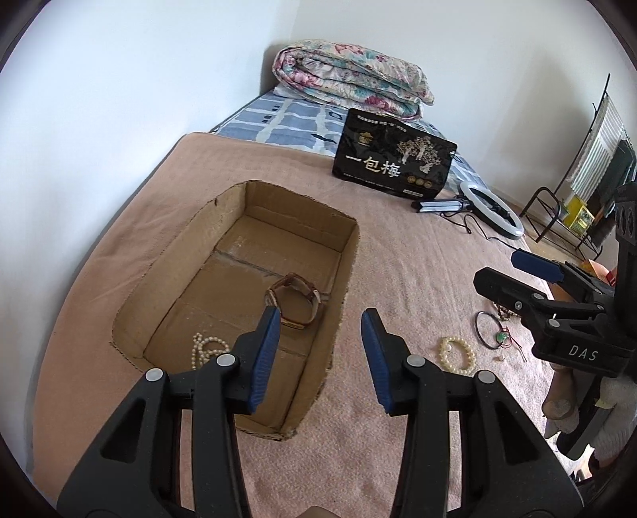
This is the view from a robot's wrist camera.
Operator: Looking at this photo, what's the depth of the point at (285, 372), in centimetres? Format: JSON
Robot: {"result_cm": 21.7}
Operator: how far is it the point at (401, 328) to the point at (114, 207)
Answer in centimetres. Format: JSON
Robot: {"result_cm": 47.0}
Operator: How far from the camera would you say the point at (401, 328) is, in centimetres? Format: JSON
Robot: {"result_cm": 28.4}
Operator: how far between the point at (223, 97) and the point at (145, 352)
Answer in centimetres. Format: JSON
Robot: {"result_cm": 71.2}
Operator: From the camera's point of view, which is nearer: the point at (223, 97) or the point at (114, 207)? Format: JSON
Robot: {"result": "point at (114, 207)"}
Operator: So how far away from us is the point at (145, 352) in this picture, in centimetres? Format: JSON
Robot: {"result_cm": 18.6}
